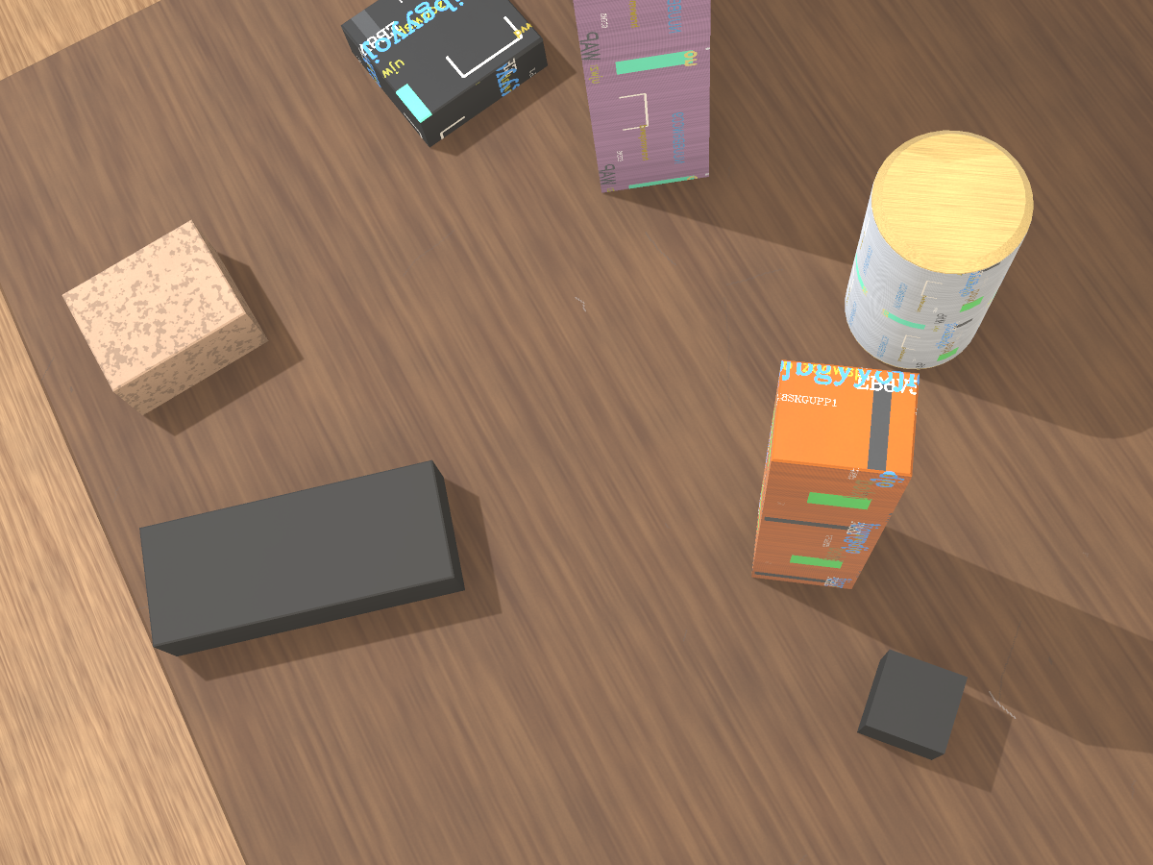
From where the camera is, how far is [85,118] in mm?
758

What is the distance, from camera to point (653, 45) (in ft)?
1.950

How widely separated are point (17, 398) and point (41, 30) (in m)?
0.463

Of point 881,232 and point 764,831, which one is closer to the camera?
point 881,232

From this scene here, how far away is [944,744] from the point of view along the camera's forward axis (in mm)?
585

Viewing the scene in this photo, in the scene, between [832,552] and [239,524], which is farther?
[239,524]

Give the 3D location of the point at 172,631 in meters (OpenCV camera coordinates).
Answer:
(-0.187, 0.092, 0.633)

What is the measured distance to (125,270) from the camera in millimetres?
684

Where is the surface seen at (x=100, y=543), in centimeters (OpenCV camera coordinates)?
(-49.4, 11.5, 142.1)

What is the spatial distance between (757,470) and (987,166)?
180 mm

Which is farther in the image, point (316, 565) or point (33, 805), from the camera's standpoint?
point (33, 805)

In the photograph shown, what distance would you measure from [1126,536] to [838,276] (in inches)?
7.31

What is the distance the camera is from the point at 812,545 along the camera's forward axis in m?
0.570

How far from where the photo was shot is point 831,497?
495 millimetres

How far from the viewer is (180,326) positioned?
67.2 cm

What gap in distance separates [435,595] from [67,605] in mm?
881

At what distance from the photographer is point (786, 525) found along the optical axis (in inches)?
21.40
